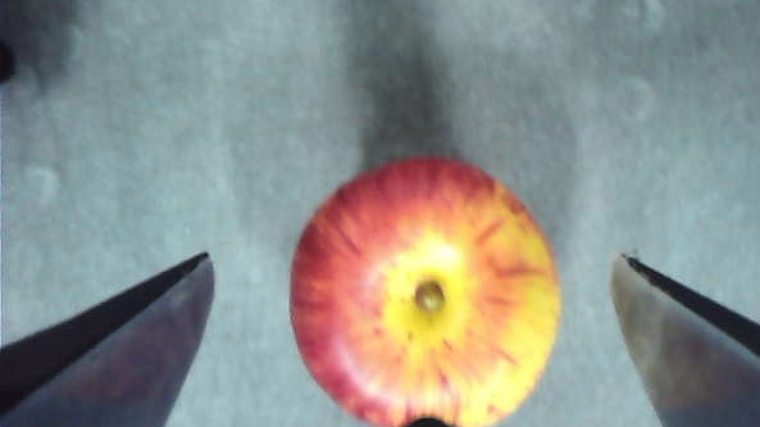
Right now, the apple @ (424,294) is 1.4 cm from the gripper tips.
